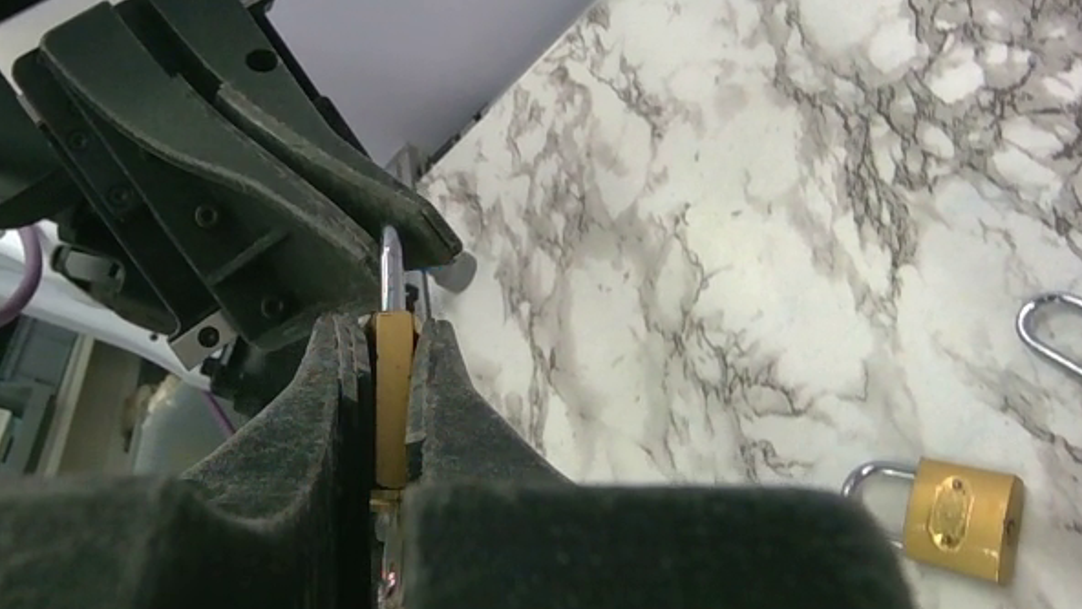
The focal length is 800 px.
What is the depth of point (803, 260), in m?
0.382
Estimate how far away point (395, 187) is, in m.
0.166
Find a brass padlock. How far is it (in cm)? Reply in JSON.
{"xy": [964, 500], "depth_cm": 27.3}
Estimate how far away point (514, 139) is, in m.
0.643
